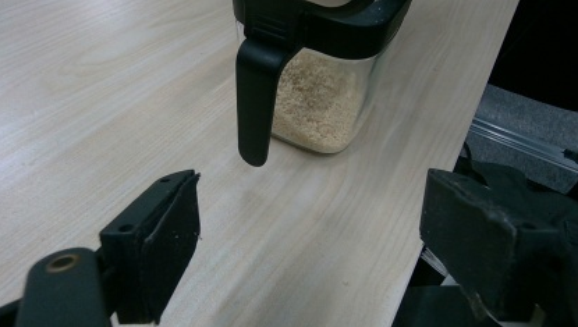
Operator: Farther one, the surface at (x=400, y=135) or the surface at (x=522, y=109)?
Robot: surface at (x=522, y=109)
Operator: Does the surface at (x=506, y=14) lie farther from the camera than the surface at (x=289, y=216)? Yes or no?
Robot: Yes.
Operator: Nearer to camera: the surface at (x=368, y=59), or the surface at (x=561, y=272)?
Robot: surface at (x=561, y=272)
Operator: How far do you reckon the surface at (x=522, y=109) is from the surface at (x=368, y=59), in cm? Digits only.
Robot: 126.7
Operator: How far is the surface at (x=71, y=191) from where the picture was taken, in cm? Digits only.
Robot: 15.4
